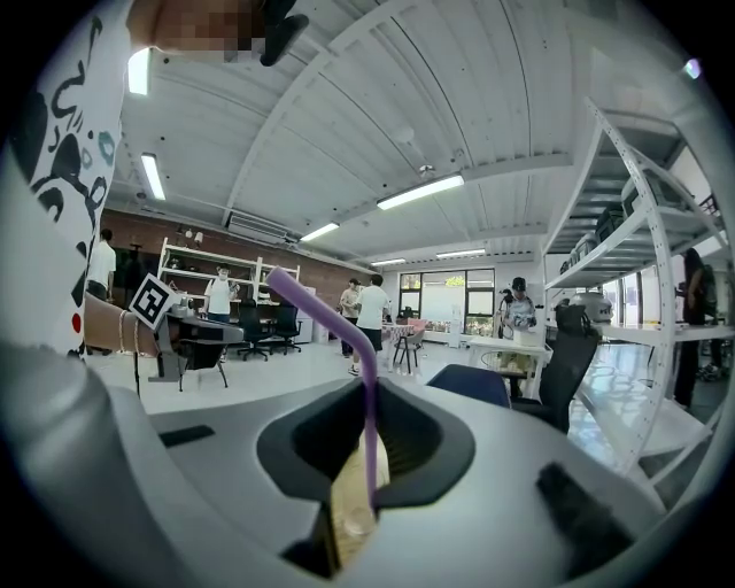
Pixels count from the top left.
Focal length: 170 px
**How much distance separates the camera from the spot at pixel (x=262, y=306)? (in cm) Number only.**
392

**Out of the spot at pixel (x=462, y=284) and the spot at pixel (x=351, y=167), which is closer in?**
spot at pixel (x=351, y=167)

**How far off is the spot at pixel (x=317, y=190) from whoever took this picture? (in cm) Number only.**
261

